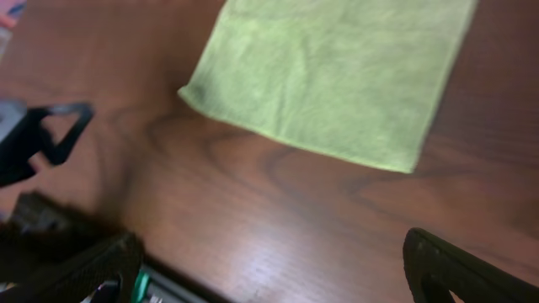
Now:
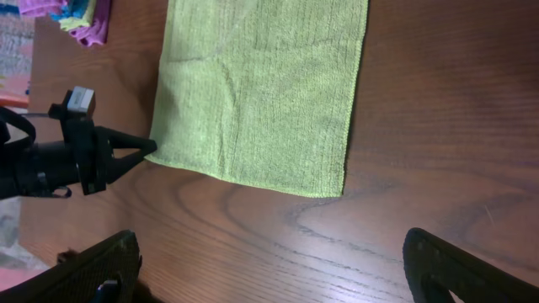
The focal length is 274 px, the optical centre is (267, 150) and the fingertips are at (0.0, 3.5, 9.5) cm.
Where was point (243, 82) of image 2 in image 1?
[321, 50]
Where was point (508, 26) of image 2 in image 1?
out of view
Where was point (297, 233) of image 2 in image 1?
[352, 204]
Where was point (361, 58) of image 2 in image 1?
[456, 52]
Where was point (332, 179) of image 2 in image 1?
[408, 155]
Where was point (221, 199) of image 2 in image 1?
[266, 160]
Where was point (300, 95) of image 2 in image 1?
[384, 74]
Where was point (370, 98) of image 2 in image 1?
[458, 89]
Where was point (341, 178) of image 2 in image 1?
[417, 156]
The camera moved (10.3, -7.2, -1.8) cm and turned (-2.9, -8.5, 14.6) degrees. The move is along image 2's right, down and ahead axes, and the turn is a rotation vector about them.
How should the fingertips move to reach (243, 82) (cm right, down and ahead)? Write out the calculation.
In image 1: (321, 50)
Lens distortion: small
Corrected for the turn = (321, 50) rotated by (2.9, 8.5, -14.6) degrees = (335, 14)
Shift in x = 335 - 243 = 92 px
Pixels from centre = 335 - 267 = 68 px
Depth = (focal length * move right - pixels from centre * move ahead) / shift = (274 * 10.3 - 68 * (-1.8)) / 92 = (2822.2 - (-122.4)) / 92 = 2944.6 / 92 = 32.0 cm
Right of the camera = (x - centre x) * depth / focal length = (243 - 267) * 32.0 / 274 = -2.8 cm
Down from the camera = (y - centre y) * depth / focal length = (82 - 150) * 32.0 / 274 = -7.9 cm
From the fingertips = (right, down, depth) - fingertips = (-2.8, -7.9, 32.0) - (0.0, 3.5, 9.5) = (-2.8, -11.4, 22.5) cm
Is that point where the fingertips would close? no
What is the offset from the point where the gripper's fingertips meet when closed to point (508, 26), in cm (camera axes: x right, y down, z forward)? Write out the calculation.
In image 1: out of view, so can't triangulate
Depth by eye ~ 19.0 cm
Right of the camera ~ 16.9 cm
Down from the camera ~ -8.7 cm
From the fingertips = (right, down, depth) - fingertips = (16.9, -8.7, 19.0) - (0.0, 3.5, 9.5) = (16.9, -12.2, 9.5) cm
Is that point where the fingertips would close? no
